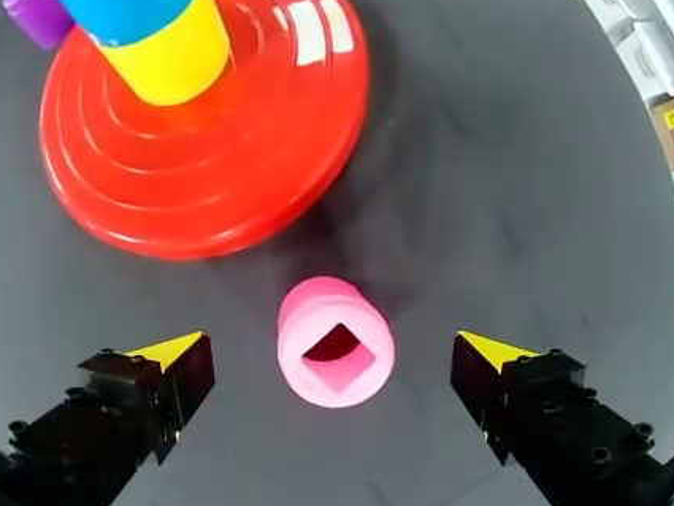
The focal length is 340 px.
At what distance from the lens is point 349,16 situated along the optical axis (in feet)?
0.406

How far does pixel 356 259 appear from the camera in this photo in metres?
0.147

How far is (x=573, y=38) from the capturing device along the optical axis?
160 mm

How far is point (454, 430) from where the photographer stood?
0.154 m

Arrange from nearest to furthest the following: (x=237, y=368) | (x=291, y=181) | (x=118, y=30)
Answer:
(x=118, y=30)
(x=291, y=181)
(x=237, y=368)

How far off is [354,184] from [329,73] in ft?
0.164

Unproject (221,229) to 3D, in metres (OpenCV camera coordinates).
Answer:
(-0.043, -0.008, 0.120)

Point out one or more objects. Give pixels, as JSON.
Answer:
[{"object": "pink cylinder", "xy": [332, 356]}]

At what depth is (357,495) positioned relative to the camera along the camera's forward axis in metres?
0.149

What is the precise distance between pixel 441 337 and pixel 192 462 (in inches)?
5.73

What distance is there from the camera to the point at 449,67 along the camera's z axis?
15.1cm

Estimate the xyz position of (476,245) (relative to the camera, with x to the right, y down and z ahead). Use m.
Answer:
(0.068, -0.003, 0.153)

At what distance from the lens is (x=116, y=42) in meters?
0.072

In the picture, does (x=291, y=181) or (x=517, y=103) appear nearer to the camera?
(x=291, y=181)

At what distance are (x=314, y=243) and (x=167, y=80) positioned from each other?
9.1 cm

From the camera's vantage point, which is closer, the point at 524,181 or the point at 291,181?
the point at 291,181

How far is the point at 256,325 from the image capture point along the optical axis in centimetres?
14.3

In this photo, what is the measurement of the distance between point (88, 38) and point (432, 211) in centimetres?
20.0
